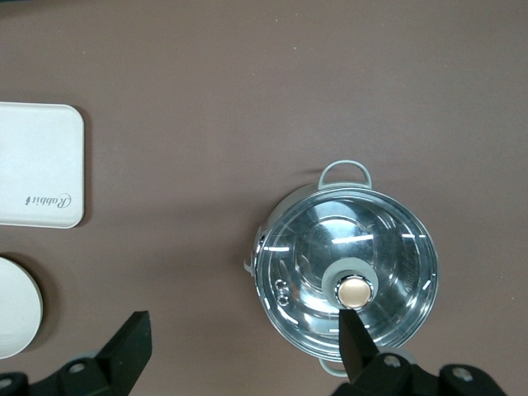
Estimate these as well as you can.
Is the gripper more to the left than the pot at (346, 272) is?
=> Yes.
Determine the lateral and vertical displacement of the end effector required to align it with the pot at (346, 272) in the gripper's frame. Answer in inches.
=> 4.3 right and 2.1 down
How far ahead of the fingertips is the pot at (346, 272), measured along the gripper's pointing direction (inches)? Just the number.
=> 8.5
